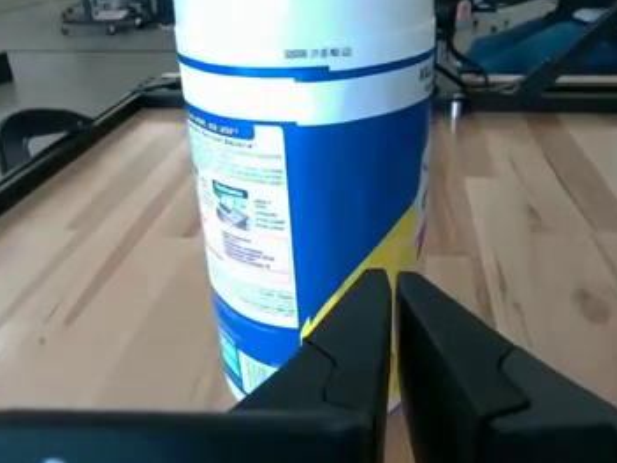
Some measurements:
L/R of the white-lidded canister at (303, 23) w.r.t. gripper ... left
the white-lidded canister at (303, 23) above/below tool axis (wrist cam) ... up 48 millimeters
